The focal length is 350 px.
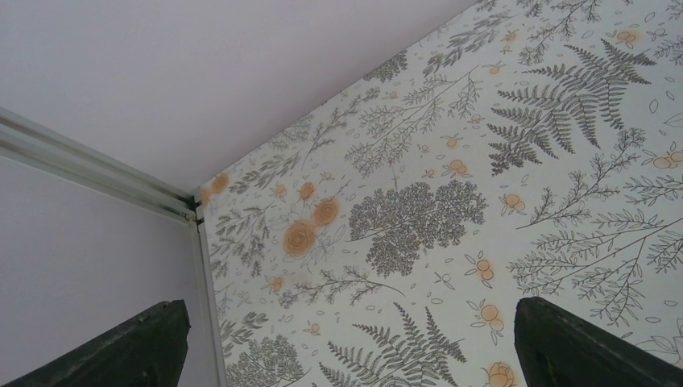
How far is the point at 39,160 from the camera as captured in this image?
1.146 ft

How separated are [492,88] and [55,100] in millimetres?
429

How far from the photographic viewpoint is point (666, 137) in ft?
0.86

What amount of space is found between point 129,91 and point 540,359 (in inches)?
16.08

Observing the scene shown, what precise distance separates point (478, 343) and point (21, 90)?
45.5 cm

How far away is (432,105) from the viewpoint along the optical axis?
36.4 cm

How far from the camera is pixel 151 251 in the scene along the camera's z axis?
1.379 feet

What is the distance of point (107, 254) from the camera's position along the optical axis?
0.37 m

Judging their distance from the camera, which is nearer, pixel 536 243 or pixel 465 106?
pixel 536 243

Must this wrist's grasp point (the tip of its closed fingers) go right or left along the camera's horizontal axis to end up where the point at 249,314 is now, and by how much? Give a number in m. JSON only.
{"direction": "left", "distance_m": 0.100}

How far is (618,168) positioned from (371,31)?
27.3cm

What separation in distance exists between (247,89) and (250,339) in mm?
273

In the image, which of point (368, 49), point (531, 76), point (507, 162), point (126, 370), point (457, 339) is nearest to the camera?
point (126, 370)

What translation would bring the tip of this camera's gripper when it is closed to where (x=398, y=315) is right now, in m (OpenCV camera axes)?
(0.046, 0.071, 0.204)

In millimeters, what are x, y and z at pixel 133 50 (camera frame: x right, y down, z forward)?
(-196, -133, 323)

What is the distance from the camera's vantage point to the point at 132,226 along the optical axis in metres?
0.42

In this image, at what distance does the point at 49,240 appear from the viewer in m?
0.32

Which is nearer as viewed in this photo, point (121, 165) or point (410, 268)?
point (410, 268)

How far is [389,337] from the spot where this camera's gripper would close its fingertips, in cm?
22.2

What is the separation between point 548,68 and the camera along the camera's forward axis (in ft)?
1.06

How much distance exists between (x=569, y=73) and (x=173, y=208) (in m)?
0.49

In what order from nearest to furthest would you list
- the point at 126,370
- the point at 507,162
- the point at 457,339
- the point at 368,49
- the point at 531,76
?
the point at 126,370 → the point at 457,339 → the point at 507,162 → the point at 531,76 → the point at 368,49

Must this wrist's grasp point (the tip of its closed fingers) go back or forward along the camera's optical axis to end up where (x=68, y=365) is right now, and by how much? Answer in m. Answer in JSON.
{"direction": "back", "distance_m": 0.035}

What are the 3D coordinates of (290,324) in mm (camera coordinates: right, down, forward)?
(-51, 129, 341)

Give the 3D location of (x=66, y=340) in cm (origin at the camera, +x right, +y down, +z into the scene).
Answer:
(-23.6, 12.6, 29.4)

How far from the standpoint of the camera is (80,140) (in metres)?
0.38

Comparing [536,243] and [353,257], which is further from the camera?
[353,257]
